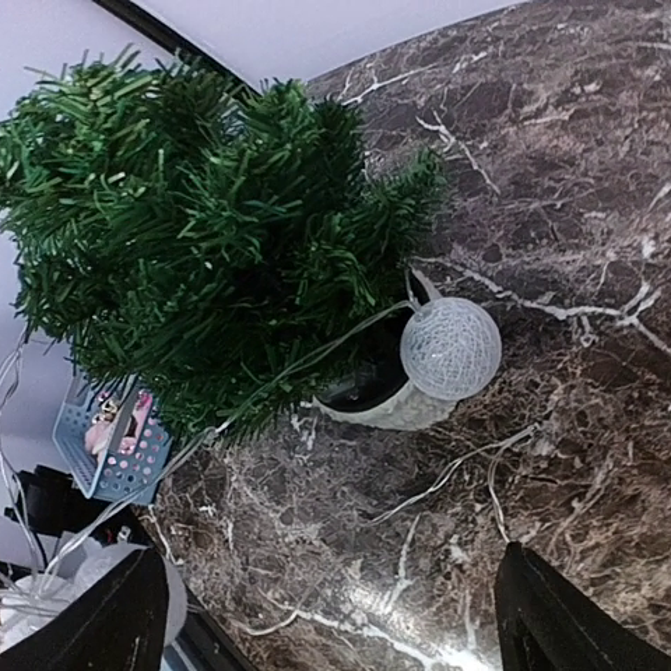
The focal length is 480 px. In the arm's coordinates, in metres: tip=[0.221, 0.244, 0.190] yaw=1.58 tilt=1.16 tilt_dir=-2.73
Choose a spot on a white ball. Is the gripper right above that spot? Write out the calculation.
White ball: at (449, 338)
Spot straight below the gripper: (566, 575)
Error right in the picture ≈ -0.011 m
Error up in the picture ≈ 0.109 m
Picture right, in the arm's axes = (cos(yaw), sin(yaw)) = (cos(1.58), sin(1.58)) = (-0.009, 1.000)
Picture up, in the arm's axes = (-sin(yaw), cos(yaw)) = (-1.000, -0.009)
Move = error right * picture right + error up * picture up = -0.011 * (-0.009, 1.000) + 0.109 * (-1.000, -0.009) = (-0.109, -0.012) m
Goal = tip + move = (0.221, 0.244) + (-0.109, -0.012) = (0.112, 0.232) m
Distance to move = sqrt((-0.109)^2 + (-0.012)^2) = 0.110 m
Lined up (within 0.02 m)? 0.110 >= 0.02, so no
